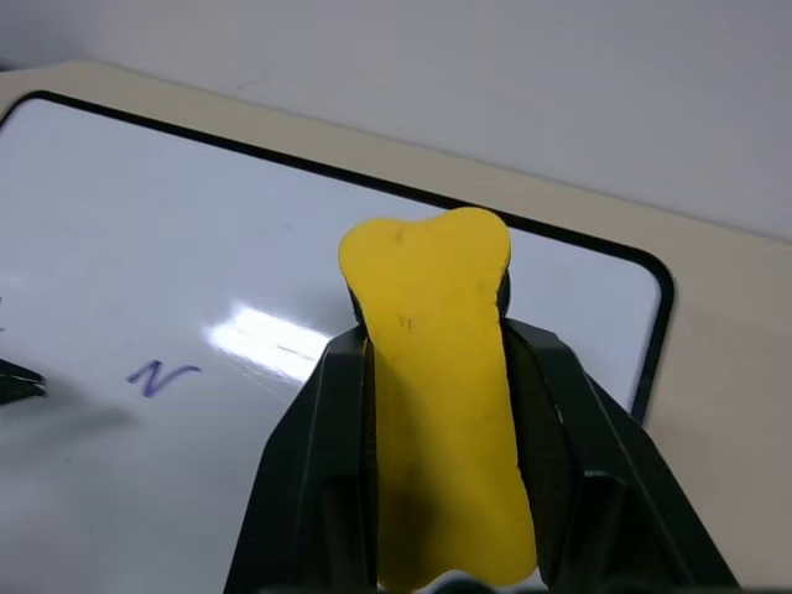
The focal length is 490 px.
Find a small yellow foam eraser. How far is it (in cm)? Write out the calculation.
Position in the image: (425, 279)
Opposite edges: (422, 221), (450, 568)
Span in the image = sqrt((450 - 422)**2 + (568 - 221)**2) = 348 px
True span ~ 6.7 cm
Depth = focal length * true span / span in the image = 490 * 6.7 / 348 = 9.4 cm
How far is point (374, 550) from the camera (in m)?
0.070
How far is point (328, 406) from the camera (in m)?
0.072
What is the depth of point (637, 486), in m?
0.061
